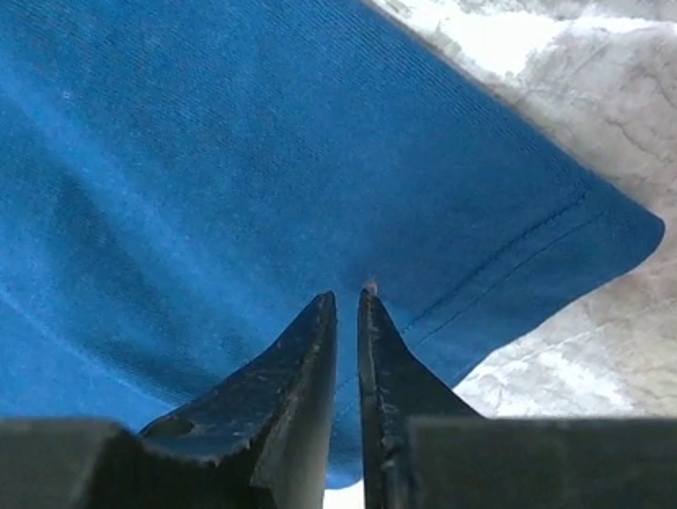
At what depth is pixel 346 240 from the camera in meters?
0.157

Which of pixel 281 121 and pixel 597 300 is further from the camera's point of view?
pixel 597 300

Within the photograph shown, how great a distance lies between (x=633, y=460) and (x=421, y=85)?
0.358ft

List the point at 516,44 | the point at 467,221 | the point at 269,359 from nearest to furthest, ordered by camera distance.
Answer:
the point at 269,359 < the point at 516,44 < the point at 467,221

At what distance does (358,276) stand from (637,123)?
0.245 feet

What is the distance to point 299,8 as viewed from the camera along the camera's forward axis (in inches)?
4.82

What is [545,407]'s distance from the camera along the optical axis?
206 millimetres

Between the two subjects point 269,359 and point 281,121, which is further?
point 281,121

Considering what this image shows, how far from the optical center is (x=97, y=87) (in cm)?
13.3

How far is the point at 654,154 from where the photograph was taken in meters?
0.141

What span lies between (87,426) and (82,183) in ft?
0.394

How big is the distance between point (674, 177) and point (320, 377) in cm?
9.4

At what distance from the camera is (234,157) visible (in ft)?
0.472

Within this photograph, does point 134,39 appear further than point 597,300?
No

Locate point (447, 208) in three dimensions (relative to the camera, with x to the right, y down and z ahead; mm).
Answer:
(26, -11, 149)

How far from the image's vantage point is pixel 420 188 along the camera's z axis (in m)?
0.147

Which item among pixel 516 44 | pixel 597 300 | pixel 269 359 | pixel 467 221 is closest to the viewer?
pixel 269 359

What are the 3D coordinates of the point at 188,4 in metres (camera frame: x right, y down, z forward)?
(-0.029, -0.048, 0.122)

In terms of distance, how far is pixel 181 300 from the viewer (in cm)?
17.1

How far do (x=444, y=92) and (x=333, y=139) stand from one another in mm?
26

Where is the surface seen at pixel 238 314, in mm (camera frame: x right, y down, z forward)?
(-26, 16, 173)

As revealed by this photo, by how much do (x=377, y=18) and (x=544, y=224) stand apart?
0.062 metres

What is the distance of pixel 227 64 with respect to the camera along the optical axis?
13.0 centimetres
